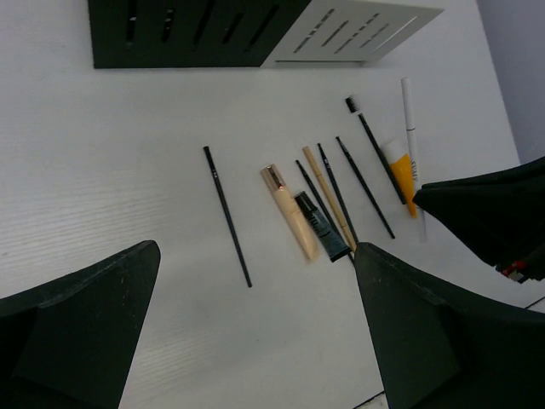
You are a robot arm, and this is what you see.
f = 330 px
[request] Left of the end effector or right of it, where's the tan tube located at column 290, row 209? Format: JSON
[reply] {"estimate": "right"}
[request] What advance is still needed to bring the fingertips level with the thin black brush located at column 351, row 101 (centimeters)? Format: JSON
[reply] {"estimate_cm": 33.2}
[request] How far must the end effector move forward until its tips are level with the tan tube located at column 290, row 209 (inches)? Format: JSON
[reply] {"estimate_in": 6.5}
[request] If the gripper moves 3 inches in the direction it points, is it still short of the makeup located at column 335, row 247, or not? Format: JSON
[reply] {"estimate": true}
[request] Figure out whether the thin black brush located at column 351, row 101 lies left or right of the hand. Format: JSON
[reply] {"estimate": "right"}
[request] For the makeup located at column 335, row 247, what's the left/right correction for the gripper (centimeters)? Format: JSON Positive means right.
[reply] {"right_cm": 8.7}
